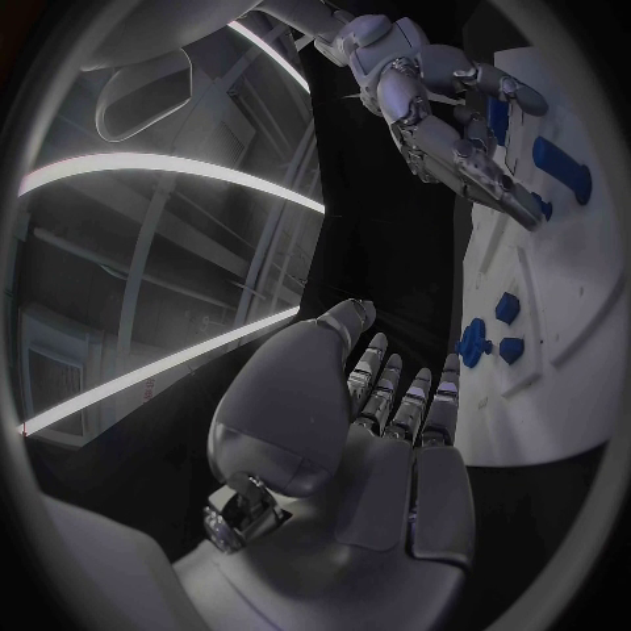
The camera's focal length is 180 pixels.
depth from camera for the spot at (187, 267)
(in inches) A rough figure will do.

I'd estimate 70 inches.

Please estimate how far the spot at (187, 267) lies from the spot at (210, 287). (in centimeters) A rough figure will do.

Around 37 centimeters, point to point.

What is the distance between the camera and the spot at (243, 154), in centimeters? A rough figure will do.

Around 196 centimeters.

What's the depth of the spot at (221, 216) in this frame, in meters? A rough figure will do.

Looks like 1.92 meters.

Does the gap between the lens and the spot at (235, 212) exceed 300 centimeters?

No

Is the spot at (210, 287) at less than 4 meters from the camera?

Yes

